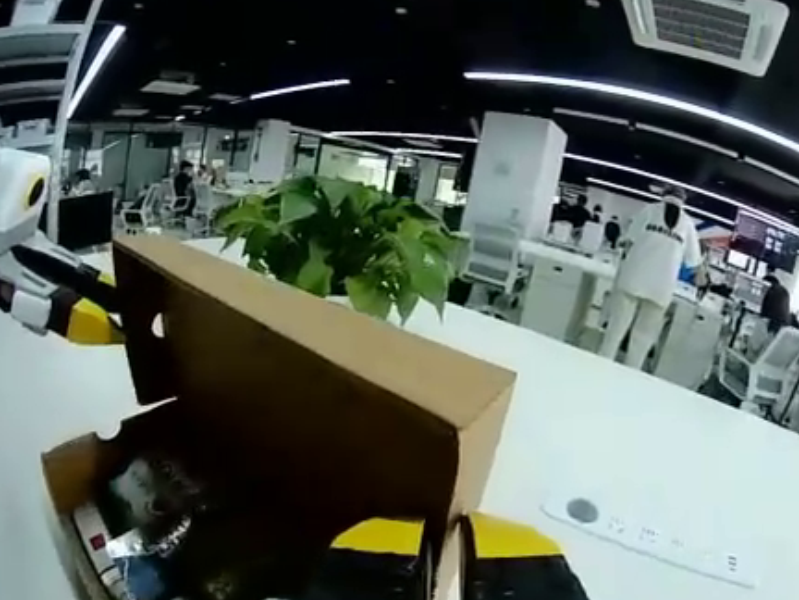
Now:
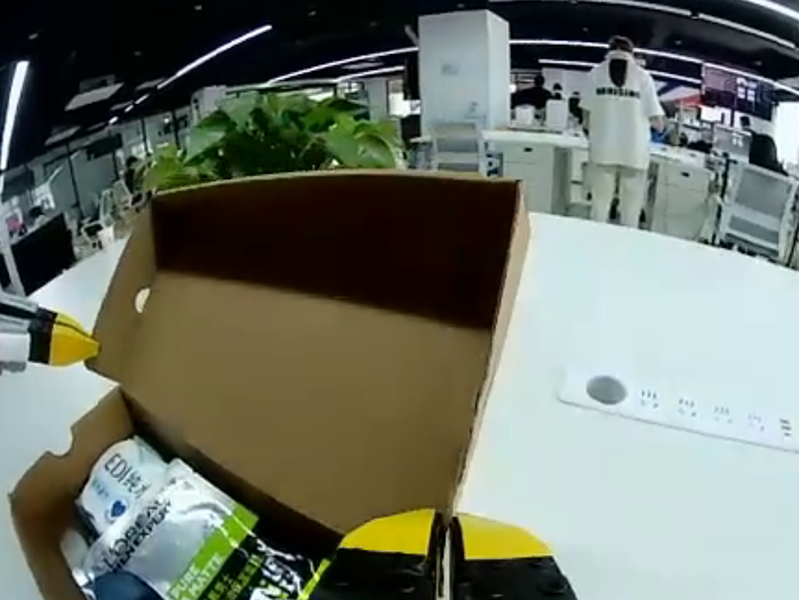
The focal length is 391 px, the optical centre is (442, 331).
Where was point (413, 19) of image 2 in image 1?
[480, 112]
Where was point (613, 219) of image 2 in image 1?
[621, 351]
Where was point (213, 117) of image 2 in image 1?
[301, 182]
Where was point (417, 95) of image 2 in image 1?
[466, 187]
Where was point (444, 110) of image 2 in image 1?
[488, 210]
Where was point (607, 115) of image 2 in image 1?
[644, 251]
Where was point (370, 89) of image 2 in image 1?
[423, 168]
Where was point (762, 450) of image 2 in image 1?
[706, 579]
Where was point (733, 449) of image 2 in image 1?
[680, 574]
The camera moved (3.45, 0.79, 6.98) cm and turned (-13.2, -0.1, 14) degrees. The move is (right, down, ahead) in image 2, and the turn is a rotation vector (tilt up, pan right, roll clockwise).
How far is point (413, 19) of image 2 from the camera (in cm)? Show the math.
Same point in image 1: (480, 112)
Lens distortion: too large to triangulate
Estimated depth ≈ 418.1 cm
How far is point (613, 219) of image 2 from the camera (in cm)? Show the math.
Same point in image 1: (621, 351)
Lens distortion: too large to triangulate
Estimated depth ≈ 255.0 cm
